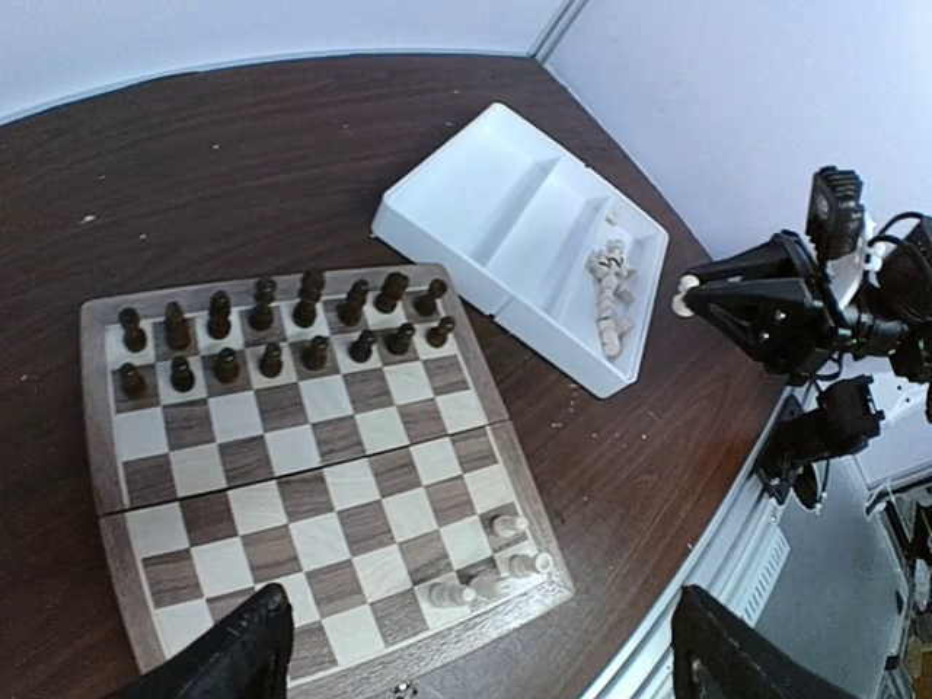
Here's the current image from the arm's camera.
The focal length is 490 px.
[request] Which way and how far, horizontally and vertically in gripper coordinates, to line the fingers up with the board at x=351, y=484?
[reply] It's 8.3 centimeters left and 10.2 centimeters down.
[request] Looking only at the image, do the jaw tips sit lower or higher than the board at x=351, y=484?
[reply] In the image, the jaw tips appear lower than the board at x=351, y=484.
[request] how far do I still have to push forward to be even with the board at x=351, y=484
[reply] 17.2 centimeters along the approach axis.
